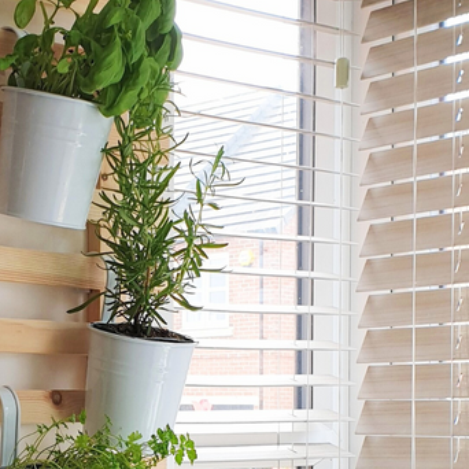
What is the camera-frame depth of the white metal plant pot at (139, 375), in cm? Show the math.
Edge pixels: (114, 324), (114, 435)
True size across the line of sight ~ 12.6 cm
Size in pixels = 435 - 324 = 111 px
Focal length ~ 1890 px
Distance from the camera = focal length * true size / size in pixels = 1890 * 12.6 / 111 = 214.5 cm
